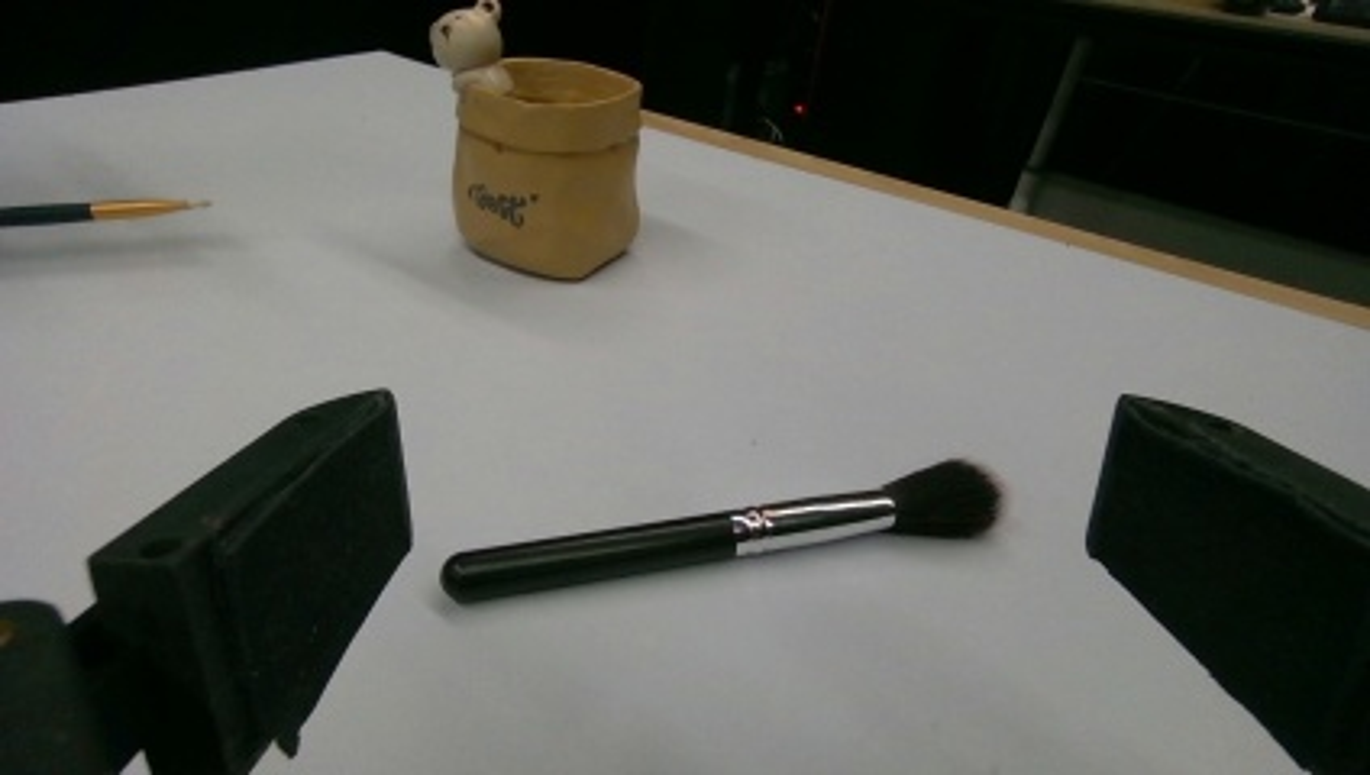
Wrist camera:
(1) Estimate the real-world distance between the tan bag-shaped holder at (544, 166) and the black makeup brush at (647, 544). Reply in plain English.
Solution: In the real scene, the tan bag-shaped holder and the black makeup brush are separated by 0.170 metres, point to point.
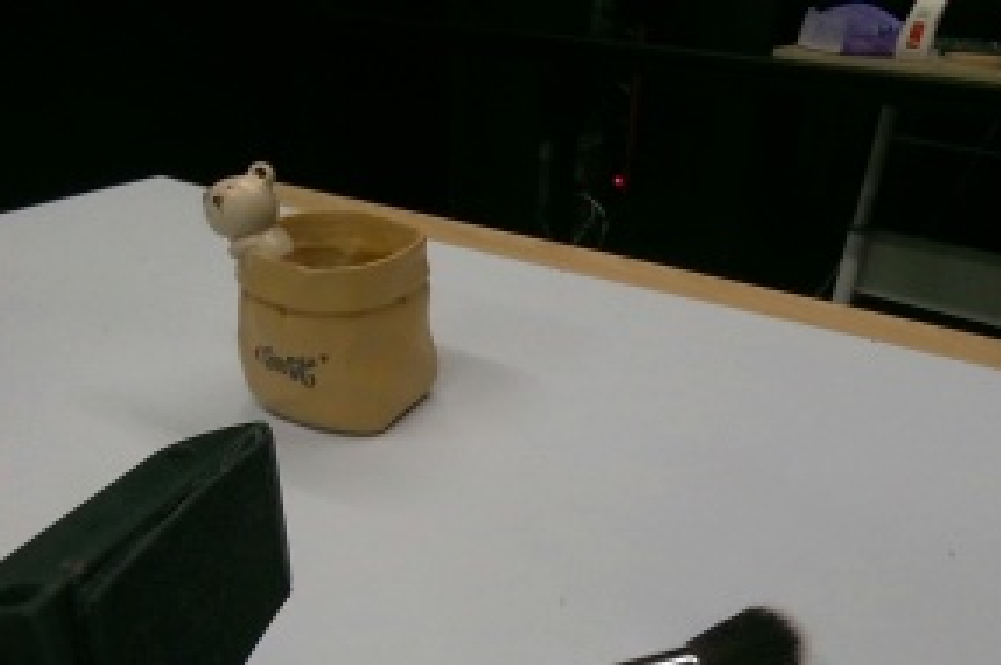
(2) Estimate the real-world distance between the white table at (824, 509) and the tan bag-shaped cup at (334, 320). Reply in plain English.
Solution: In the real scene, the white table and the tan bag-shaped cup are separated by 0.204 metres, point to point.
